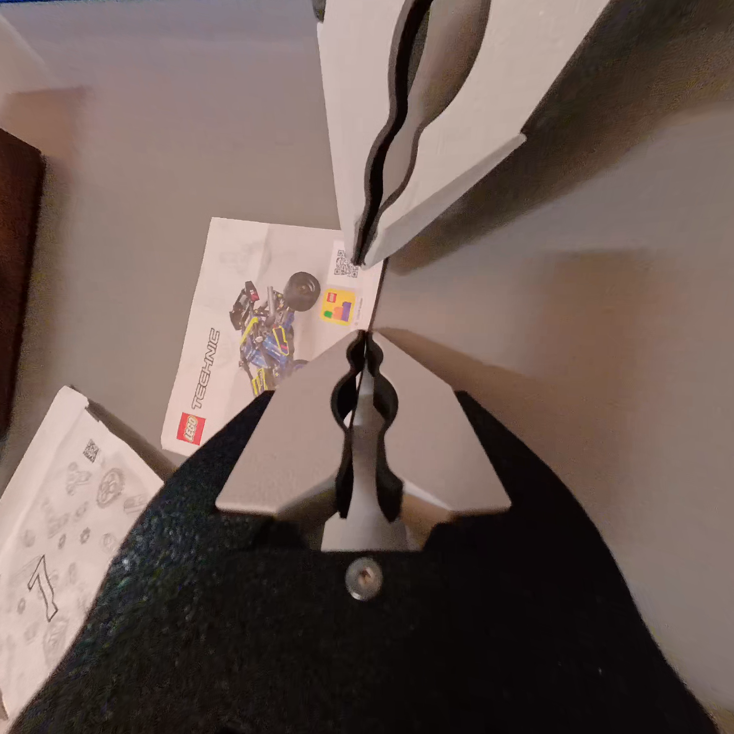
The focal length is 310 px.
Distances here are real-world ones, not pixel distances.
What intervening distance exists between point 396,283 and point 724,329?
0.435ft

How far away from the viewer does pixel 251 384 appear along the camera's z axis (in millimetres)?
168

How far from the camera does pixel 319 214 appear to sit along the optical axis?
0.162m

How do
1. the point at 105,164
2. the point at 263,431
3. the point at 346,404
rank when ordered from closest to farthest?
the point at 263,431 < the point at 346,404 < the point at 105,164

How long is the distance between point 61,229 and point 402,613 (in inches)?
11.42

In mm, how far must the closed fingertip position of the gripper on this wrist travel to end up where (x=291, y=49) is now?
165

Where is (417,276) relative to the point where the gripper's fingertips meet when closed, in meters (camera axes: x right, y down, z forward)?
(0.025, -0.029, -0.003)

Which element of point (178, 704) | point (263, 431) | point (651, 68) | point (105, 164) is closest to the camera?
point (178, 704)

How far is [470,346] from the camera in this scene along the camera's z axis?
0.143m

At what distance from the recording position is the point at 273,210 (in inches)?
6.63

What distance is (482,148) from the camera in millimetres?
81

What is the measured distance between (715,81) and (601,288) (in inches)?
3.58

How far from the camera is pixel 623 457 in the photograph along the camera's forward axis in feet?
0.419

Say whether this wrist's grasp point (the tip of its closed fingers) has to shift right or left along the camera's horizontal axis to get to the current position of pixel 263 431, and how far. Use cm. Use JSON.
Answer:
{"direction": "left", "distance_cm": 2.8}

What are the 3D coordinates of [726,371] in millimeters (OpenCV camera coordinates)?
(141, 2, 121)

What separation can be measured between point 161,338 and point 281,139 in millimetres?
132

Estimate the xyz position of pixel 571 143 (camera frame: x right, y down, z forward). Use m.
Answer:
(0.090, -0.099, 0.136)

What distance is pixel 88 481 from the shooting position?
18.0 cm

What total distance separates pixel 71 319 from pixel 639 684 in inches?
11.33

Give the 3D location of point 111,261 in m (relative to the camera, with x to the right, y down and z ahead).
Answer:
(-0.160, -0.066, 0.193)

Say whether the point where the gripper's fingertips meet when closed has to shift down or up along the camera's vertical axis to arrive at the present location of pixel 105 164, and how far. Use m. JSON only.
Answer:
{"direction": "up", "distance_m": 0.115}

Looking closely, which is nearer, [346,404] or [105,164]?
[346,404]

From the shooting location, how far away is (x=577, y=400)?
0.132 m

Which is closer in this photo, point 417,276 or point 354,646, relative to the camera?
point 354,646

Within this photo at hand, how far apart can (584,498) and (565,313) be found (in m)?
0.079

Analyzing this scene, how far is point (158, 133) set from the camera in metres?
0.188

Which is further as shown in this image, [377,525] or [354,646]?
[377,525]
